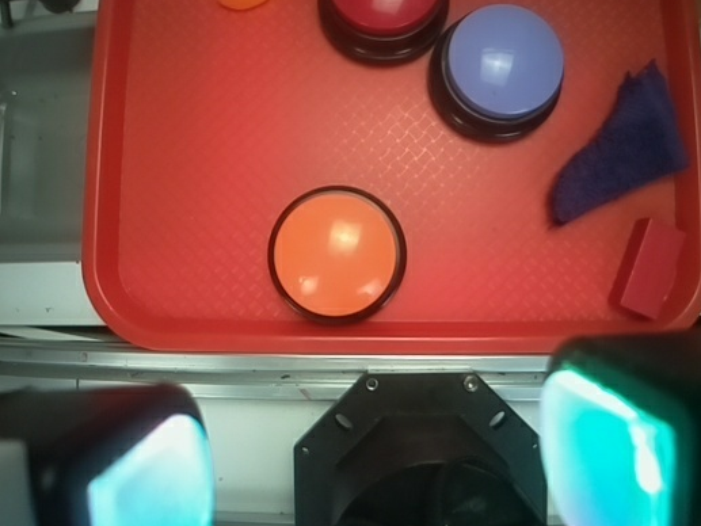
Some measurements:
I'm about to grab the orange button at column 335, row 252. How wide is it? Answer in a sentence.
That'd be about 0.08 metres.
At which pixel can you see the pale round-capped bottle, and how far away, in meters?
I don't see any pale round-capped bottle in this image.
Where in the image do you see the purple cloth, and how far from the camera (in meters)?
column 624, row 147, 0.28 metres
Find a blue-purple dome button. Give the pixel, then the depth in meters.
column 501, row 64, 0.27 metres
